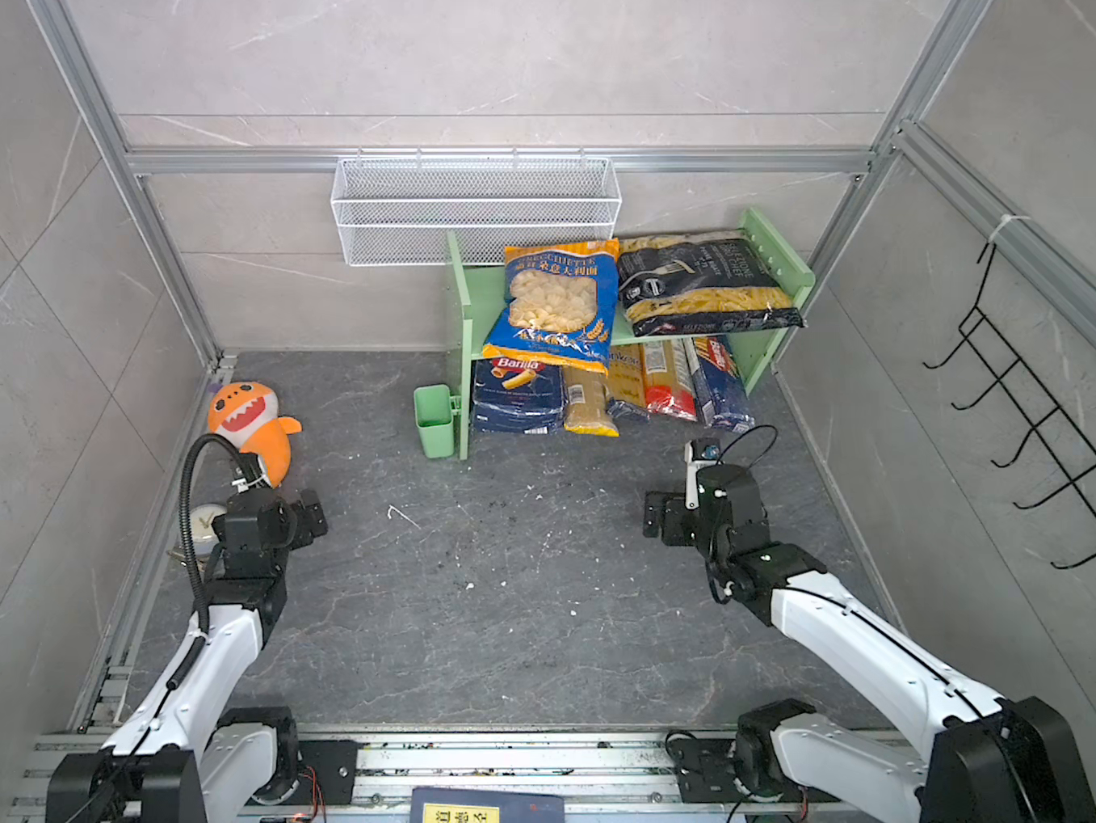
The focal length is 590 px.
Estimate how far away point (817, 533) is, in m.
0.969
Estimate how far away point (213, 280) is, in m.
1.127
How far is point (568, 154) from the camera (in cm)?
92.0
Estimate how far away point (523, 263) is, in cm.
88.4
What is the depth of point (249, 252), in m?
1.109
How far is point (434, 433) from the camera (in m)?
1.003
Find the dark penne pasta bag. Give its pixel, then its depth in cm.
(677, 282), 85.7 cm
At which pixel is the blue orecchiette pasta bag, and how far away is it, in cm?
(558, 306), 82.5 cm
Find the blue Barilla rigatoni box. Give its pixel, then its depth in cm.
(507, 394), 92.0 cm
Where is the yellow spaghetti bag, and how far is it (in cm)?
(587, 390), 96.1 cm
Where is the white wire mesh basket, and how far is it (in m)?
(419, 200), 0.935 m
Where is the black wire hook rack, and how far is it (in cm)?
(1073, 486), 65.2 cm
